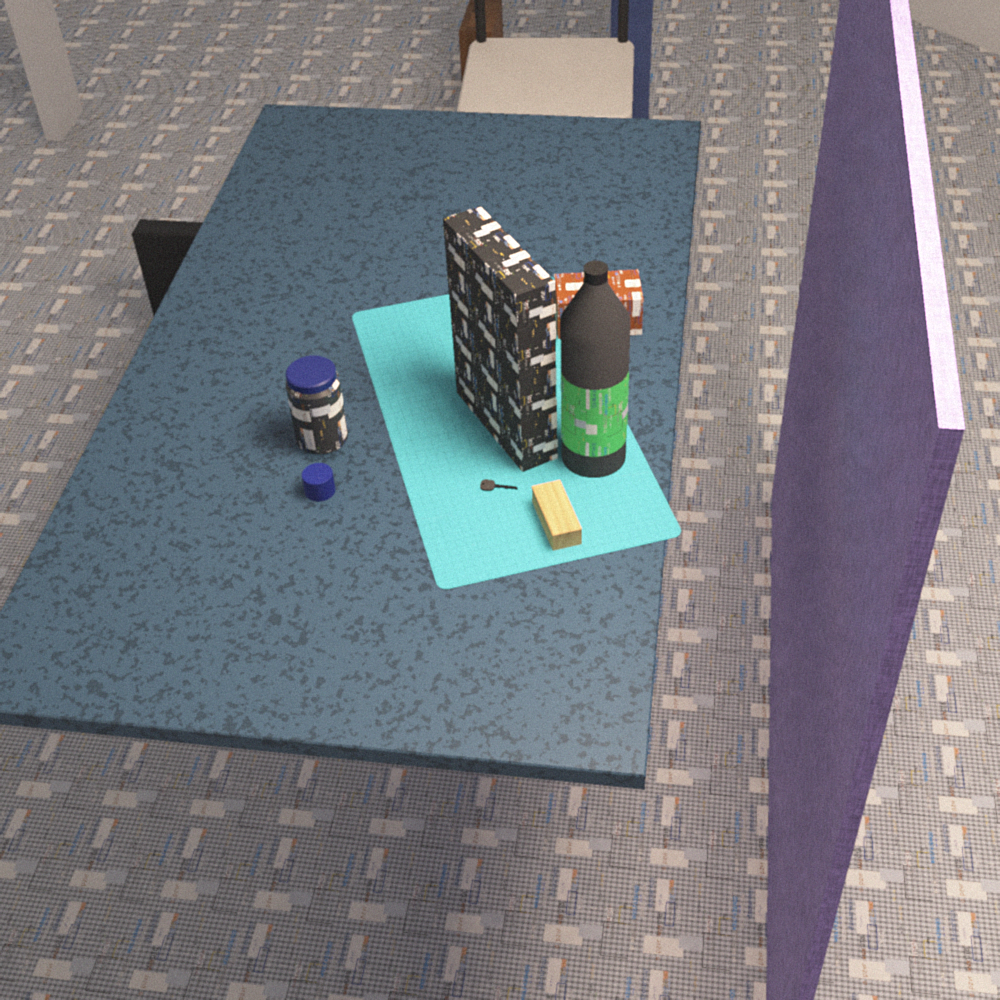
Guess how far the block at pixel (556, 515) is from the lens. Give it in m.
1.77 metres

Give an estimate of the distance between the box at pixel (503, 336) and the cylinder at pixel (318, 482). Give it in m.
0.31 metres

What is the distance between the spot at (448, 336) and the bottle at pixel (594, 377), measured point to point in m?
0.41 metres

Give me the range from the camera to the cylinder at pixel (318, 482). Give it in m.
1.83 metres

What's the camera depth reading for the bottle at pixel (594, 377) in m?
1.74 metres

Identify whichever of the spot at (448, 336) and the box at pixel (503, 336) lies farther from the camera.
the spot at (448, 336)

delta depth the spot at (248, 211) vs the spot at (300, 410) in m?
0.50 metres

